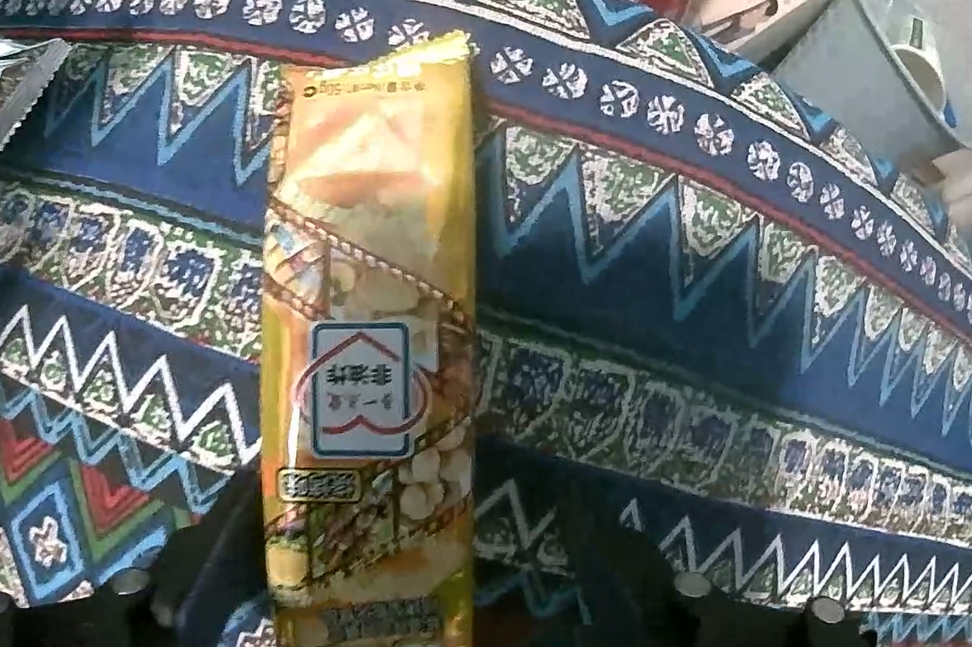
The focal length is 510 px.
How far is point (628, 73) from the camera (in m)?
0.11
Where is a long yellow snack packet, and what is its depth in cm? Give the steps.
Pixel: (369, 215)
Edges: (262, 459), (472, 460)
Size in pixels = sqrt((472 - 262)^2 + (460 - 459)^2) = 210 px
Real size ≈ 4.0 cm
Distance from the camera = focal length * real size / size in pixels = 510 * 4.0 / 210 = 9.7 cm
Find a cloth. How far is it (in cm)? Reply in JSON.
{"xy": [736, 328], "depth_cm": 11.5}
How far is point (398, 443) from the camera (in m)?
0.09
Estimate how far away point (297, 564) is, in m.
0.09
